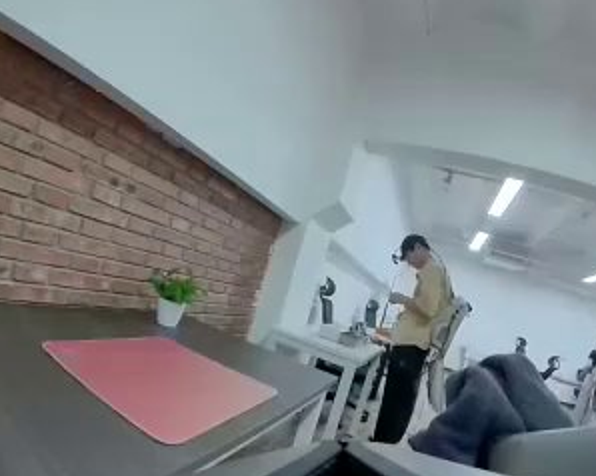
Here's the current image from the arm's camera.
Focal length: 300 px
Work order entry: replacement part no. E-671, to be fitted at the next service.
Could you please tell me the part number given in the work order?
E-671
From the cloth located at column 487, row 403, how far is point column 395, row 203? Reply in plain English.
I get 4.23m.
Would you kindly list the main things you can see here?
I can see a brick wall, a dark table, a pink mat, a potted plant, a standing person, a white table, a dark grey bundle of fabric and ceiling lights.
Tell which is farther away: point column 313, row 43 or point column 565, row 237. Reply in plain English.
Point column 565, row 237 is more distant.
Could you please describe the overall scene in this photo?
The photo shows a bright indoor room with white walls and a section of exposed brick beside a dark tabletop. A pink mat and a small potted plant are on the table. In the background, a person in a dark cap and a yellowish top stands near a white table, looking down.
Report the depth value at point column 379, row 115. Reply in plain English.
The camera is 2.05m from point column 379, row 115.
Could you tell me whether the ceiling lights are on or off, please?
They are on.
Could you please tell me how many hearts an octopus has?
Three hearts
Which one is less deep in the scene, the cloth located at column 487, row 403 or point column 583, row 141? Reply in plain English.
It's the cloth located at column 487, row 403.
